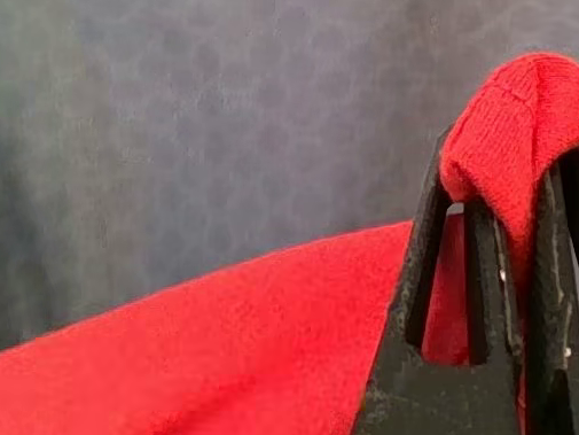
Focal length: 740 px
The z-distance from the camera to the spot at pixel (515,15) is 15.0 cm.
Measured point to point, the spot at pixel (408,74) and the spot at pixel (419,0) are 1.6 cm apart.
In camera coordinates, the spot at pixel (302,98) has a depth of 15.7 cm.
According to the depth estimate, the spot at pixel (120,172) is 16.7 cm from the camera.
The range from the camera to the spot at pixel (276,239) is 16.0 cm.
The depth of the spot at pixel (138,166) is 16.6 cm.
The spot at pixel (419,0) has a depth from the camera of 15.1 cm.
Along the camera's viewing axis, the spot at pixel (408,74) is 15.2 cm out.
